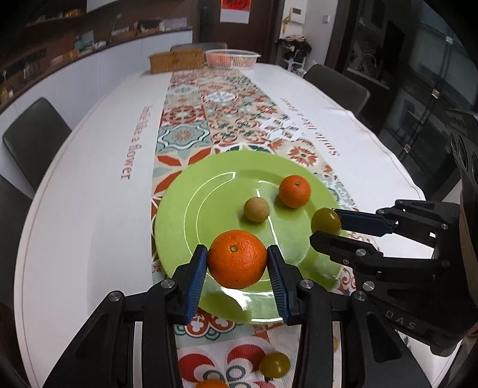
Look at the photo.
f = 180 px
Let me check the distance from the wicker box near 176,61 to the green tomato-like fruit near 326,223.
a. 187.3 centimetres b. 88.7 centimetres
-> b
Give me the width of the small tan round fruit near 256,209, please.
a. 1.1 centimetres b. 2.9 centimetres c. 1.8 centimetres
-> b
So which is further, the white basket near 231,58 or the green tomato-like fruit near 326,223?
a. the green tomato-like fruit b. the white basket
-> b
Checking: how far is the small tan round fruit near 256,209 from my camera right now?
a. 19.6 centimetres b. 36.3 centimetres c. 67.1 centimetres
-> a
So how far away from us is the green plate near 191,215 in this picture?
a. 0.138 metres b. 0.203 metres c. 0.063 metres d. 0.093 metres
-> b
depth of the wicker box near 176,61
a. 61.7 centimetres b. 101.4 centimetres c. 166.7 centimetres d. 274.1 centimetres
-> a
